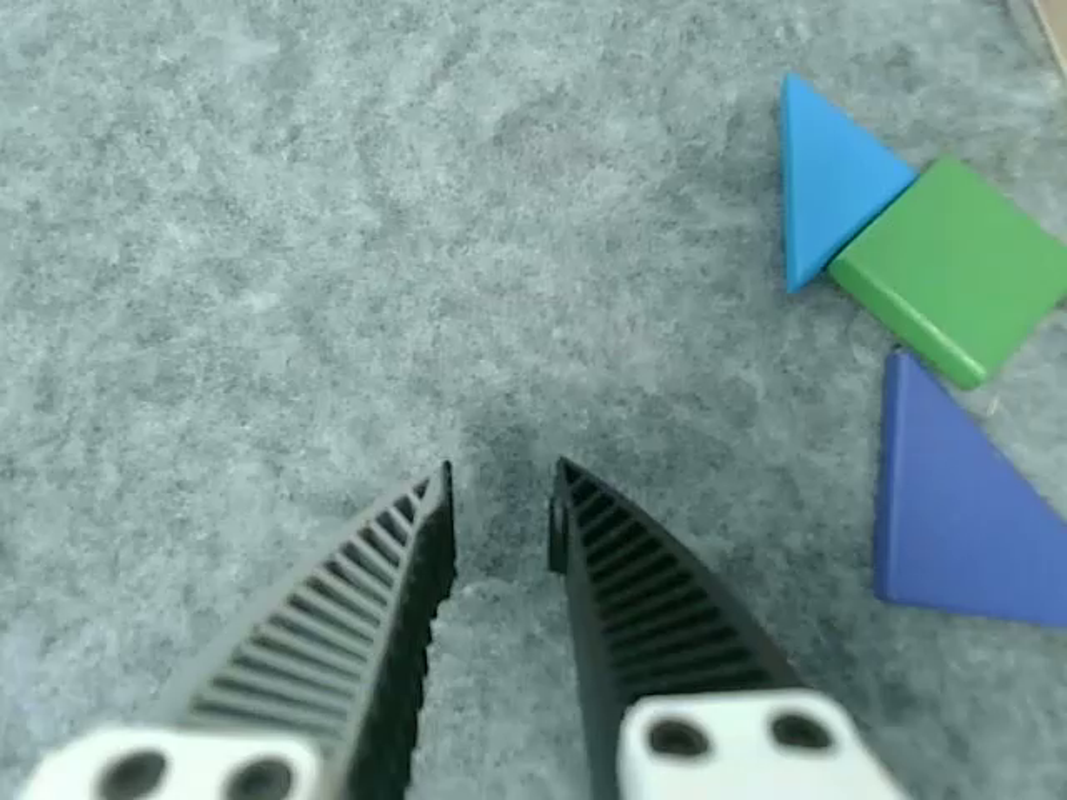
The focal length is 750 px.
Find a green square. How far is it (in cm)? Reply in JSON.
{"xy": [954, 267], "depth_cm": 14.4}
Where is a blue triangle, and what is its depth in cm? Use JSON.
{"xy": [969, 542], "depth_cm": 13.6}
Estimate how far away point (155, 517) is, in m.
0.16
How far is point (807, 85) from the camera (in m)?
0.16
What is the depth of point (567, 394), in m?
0.15
